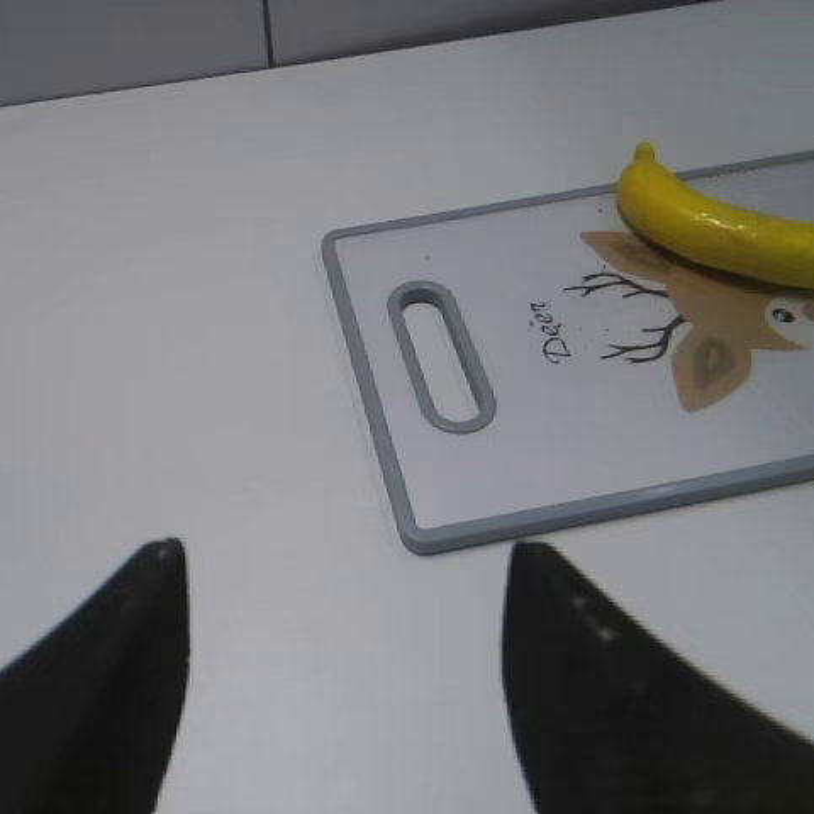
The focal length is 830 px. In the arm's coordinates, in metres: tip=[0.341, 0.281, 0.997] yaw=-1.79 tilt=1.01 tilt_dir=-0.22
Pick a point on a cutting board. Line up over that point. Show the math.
Cutting board: pixel (635, 380)
Going straight down, the gripper lands: below the image
Error right in the image ~ 0.158 m
Error up in the image ~ 0.222 m
Image right, in the arm's axes = (cos(yaw), sin(yaw)) = (cos(-1.79), sin(-1.79)) = (-0.217, -0.976)
Image up, in the arm's axes = (-sin(yaw), cos(yaw)) = (0.976, -0.217)
Move = error right * image right + error up * image up = 0.158 * (-0.217, -0.976) + 0.222 * (0.976, -0.217) = (0.182, -0.202) m
Target = tip + move = (0.341, 0.281) + (0.182, -0.202) = (0.523, 0.079) m
Length of the move = sqrt(0.182**2 + (-0.202)**2) = 0.272 m
Lined up before the move (within 0.02 m)? 0.272 >= 0.02, so no
